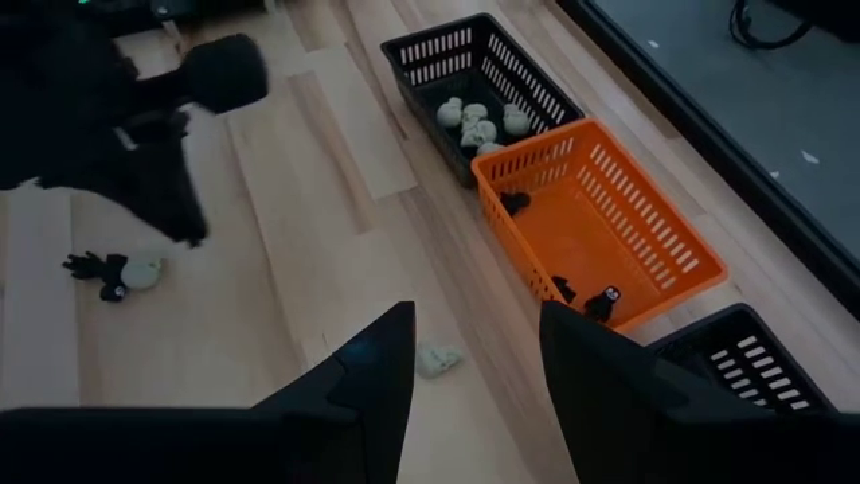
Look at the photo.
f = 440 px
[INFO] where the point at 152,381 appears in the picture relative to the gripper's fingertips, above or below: below
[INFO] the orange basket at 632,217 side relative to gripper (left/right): right
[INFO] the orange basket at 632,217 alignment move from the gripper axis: 14.2cm to the right, 4.2cm down
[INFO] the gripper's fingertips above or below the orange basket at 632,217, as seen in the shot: below
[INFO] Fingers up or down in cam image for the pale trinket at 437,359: down
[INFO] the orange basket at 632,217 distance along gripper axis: 22.7cm
